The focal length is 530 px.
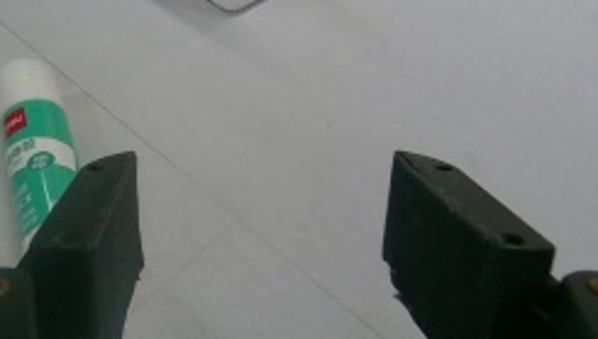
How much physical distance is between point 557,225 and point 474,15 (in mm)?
125

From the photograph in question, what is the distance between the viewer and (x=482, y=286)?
7.7 cm

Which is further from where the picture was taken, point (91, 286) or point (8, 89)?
point (8, 89)

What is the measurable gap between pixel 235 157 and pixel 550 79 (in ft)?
0.495

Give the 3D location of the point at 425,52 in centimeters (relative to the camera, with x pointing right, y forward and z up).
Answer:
(5.9, 26.4, 5.6)

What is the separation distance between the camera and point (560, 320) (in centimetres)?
7.2

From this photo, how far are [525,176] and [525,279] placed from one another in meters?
0.158

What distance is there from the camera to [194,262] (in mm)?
181

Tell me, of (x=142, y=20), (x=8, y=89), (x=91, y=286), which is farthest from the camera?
(x=142, y=20)

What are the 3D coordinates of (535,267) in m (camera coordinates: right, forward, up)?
(0.030, 0.075, -0.013)

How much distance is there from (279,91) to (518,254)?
0.174 meters

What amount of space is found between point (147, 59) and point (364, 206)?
121 mm

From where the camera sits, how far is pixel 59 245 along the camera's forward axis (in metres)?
0.067

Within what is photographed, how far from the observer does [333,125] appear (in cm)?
22.8

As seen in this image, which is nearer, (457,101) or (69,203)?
(69,203)

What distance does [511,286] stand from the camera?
0.075 meters

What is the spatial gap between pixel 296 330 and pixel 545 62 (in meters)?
0.181

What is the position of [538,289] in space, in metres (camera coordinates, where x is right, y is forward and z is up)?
(0.031, 0.076, -0.016)

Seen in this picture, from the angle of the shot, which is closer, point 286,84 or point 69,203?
point 69,203

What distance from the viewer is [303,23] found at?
269 mm

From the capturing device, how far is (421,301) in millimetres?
94

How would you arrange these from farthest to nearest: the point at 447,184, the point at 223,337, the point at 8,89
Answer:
the point at 8,89, the point at 223,337, the point at 447,184

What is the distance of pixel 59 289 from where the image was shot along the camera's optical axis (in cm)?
6.7
